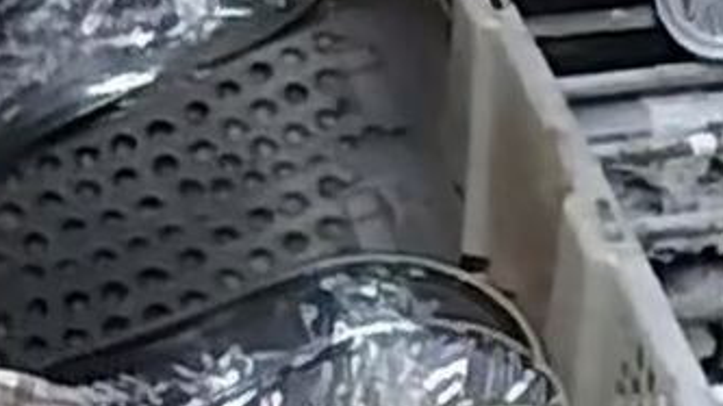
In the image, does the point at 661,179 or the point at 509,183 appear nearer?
the point at 509,183

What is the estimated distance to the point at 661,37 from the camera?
111.9 cm

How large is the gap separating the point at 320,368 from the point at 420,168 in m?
0.128

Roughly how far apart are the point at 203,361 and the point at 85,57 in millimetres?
158

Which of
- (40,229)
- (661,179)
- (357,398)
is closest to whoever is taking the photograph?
(357,398)

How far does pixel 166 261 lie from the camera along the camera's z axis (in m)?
0.766

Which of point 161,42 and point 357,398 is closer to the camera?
point 357,398

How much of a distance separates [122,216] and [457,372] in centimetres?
18.3

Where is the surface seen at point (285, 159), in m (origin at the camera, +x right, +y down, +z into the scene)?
(-0.036, -0.021, 0.790)

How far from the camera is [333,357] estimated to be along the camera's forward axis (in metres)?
0.711

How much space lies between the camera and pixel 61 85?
2.547ft

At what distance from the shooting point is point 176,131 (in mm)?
797

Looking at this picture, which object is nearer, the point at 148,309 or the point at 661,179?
the point at 148,309

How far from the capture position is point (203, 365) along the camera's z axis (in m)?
0.721

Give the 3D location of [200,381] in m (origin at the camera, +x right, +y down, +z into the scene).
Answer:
(-0.069, 0.076, 0.718)

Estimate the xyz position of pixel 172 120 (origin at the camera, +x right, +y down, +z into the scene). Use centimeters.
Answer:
(-9.0, -3.9, 79.8)

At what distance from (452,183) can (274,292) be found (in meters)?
0.112

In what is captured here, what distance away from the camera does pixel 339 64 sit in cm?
80.7

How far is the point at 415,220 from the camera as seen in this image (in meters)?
0.773

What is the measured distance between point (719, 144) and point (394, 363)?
0.409 meters

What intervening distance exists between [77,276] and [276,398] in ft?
0.411

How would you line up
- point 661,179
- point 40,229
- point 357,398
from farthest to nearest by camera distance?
point 661,179, point 40,229, point 357,398

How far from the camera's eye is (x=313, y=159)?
78.7 centimetres
